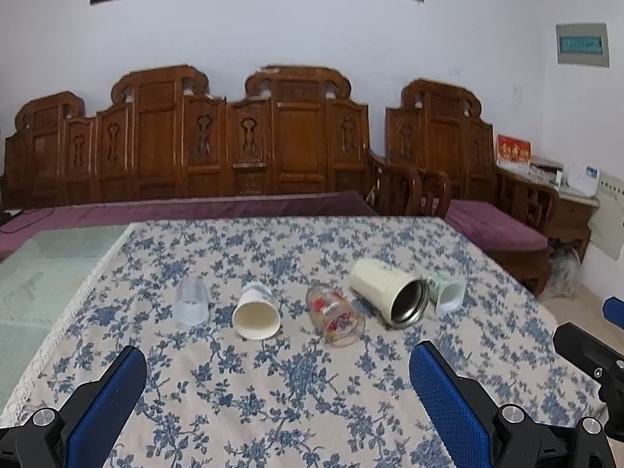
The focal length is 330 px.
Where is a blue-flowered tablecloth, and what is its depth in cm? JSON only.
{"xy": [279, 403], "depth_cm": 38.4}
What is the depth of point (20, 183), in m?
1.471
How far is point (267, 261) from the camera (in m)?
0.726
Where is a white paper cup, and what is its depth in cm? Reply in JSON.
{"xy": [255, 310], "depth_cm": 48.4}
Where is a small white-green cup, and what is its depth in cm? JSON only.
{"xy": [447, 290], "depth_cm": 53.9}
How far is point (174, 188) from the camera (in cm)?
154.1
